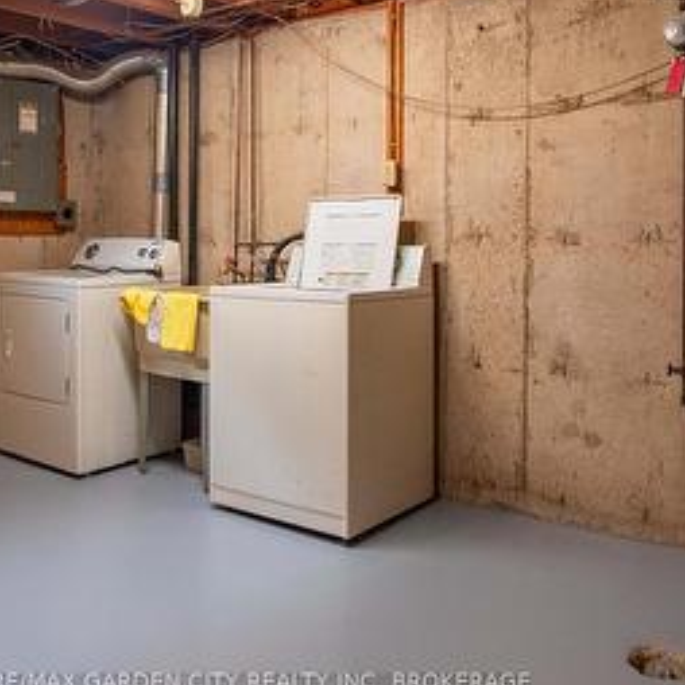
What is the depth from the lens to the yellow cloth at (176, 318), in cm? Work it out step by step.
Opposite edges: (180, 291), (177, 352)
Actual span across the line of sight ≈ 28.5 cm
Span in pixels = √((180 − 177)² + (352 − 291)²) = 61 px
Focal length ≈ 790 px
Depth = focal length × actual span ÷ span in pixels = 790 × 28.5 ÷ 61 = 369.1 cm
